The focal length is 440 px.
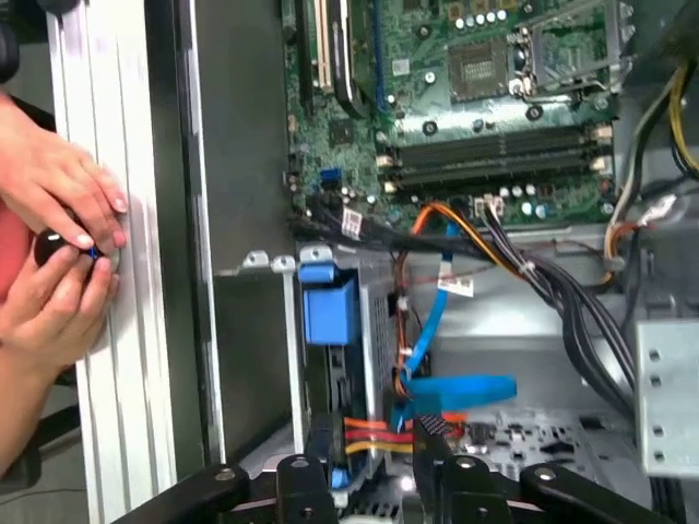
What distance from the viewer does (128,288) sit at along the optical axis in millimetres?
457

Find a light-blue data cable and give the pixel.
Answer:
(431, 317)

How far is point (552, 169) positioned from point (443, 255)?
0.097 metres

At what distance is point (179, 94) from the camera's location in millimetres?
221

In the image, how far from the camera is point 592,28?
0.297m

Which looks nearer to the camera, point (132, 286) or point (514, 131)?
point (514, 131)

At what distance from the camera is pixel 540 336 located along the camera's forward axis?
0.332m

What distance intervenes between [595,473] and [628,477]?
0.016 metres

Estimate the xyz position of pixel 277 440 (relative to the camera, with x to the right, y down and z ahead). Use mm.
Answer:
(-45, 113, 282)

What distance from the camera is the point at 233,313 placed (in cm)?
27.0

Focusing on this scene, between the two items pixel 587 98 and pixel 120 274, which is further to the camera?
pixel 120 274

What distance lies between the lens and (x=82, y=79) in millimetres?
468

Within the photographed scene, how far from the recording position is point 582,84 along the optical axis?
29.4 centimetres

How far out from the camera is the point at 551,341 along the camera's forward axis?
32.9cm

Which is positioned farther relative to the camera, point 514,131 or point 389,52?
point 389,52

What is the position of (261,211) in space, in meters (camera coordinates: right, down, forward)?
(-0.060, -0.039, 0.305)

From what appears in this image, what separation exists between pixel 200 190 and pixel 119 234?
273mm

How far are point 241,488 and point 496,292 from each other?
28.0 centimetres
